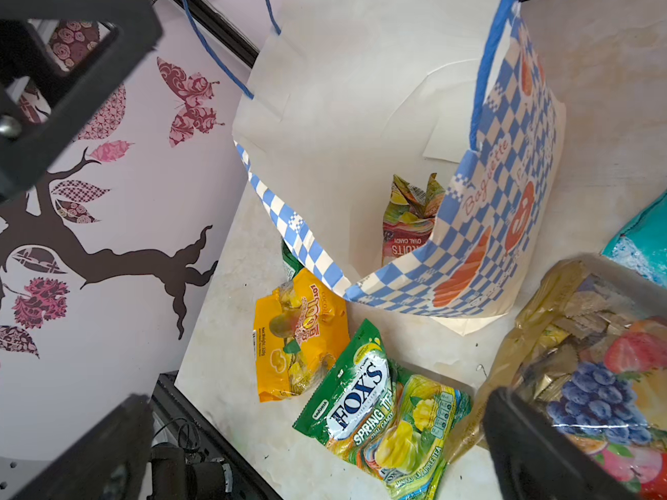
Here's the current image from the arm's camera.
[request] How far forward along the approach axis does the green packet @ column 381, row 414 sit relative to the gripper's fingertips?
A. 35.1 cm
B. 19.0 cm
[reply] B
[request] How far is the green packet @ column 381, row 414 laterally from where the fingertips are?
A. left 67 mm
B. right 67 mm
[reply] B
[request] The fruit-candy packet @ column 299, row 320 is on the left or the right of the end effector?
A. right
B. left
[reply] B
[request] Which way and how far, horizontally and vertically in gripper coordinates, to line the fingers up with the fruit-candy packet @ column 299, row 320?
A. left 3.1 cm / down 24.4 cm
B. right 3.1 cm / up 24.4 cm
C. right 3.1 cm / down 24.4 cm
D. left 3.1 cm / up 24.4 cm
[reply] A
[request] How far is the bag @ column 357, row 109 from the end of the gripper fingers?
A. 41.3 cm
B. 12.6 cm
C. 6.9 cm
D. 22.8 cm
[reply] A
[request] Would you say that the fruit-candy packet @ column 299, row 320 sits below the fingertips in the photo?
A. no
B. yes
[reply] A
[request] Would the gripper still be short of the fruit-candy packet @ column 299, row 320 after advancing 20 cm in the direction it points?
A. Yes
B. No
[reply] A
